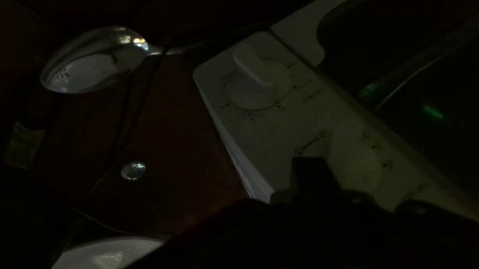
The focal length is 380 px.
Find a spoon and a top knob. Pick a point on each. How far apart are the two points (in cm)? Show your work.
Spoon: pixel (95, 60), depth ≈ 21.2 cm
Top knob: pixel (361, 167), depth ≈ 18.1 cm
Gap across the image ≈ 14.9 cm
Depth gap = 21.2 − 18.1 = 3.1 cm
Total distance = √(gap across the image² + depth gap²) = √(14.9² + 3.1²) = 15.2 cm
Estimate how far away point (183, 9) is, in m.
0.244
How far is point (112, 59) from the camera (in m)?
0.220
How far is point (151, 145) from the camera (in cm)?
31.0
